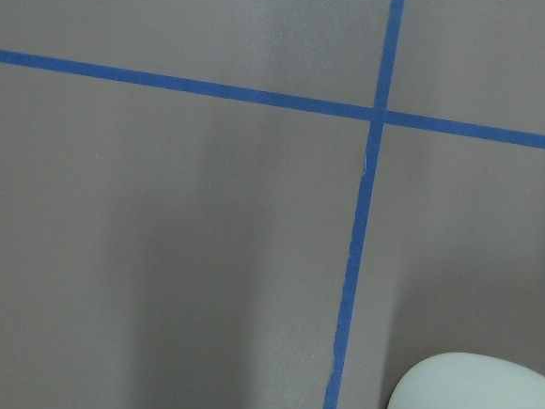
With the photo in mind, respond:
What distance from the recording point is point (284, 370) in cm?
33.0

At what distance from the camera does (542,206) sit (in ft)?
1.07

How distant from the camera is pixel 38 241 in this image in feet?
1.10

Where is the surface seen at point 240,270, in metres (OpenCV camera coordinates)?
(-0.025, 0.050, 0.331)

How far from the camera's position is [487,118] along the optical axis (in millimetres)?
327

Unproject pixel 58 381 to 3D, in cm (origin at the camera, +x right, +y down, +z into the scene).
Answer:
(-16.4, 13.5, 33.4)

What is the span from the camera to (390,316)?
0.33m

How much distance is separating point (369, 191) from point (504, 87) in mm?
128

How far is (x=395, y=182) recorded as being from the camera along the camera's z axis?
0.33 meters

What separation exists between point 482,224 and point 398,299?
0.08 meters

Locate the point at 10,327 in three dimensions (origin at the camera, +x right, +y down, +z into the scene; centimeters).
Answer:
(-20.2, 9.5, 33.5)

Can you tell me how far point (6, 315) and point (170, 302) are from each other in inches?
5.06

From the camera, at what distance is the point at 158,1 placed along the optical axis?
1.094 ft

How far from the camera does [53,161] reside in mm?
335

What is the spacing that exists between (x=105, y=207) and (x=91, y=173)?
2.8 cm

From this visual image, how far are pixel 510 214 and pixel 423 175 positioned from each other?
0.233 ft

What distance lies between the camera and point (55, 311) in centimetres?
33.4

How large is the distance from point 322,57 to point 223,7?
8.7 centimetres
